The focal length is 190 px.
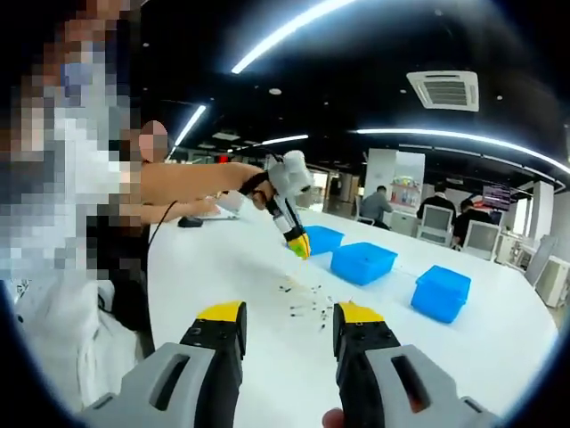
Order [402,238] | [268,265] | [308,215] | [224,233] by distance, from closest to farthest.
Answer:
[268,265]
[224,233]
[402,238]
[308,215]

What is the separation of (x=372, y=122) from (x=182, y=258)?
420.6cm

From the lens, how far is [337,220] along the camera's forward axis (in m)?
1.198

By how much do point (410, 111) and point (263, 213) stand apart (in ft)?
10.593

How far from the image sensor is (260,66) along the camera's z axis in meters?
2.175

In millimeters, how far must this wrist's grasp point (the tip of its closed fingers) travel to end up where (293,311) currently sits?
178

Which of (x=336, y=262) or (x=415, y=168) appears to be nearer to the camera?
(x=336, y=262)

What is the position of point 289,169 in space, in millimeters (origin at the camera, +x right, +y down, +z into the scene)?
(0, -80, 327)

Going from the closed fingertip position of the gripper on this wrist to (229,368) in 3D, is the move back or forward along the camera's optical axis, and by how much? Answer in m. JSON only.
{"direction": "back", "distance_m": 0.075}

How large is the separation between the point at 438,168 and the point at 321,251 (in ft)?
18.308

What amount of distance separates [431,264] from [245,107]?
4.415 metres

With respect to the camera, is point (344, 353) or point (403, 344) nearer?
point (344, 353)

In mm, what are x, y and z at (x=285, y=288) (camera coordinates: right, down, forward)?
(-7, 141, 344)

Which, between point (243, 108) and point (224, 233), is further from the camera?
point (243, 108)

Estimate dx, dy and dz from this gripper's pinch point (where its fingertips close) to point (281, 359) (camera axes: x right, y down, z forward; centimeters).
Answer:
(-2.0, 11.6, 4.8)

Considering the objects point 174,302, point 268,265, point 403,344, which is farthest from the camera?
point 268,265

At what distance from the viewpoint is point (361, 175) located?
461.8 centimetres

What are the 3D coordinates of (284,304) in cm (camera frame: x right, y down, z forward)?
(-0.8, 15.0, 29.2)

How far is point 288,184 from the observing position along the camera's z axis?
0.333m

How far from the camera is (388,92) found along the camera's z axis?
2.161 meters

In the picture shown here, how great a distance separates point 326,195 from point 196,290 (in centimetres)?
461.1

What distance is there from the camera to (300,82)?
2.536 metres

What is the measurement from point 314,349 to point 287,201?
0.268m

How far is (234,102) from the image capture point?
3.491 m

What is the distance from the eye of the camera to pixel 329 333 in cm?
22.9

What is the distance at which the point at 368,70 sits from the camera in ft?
5.971

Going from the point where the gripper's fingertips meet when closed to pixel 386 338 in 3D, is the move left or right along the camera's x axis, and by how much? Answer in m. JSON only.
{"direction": "right", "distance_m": 0.030}
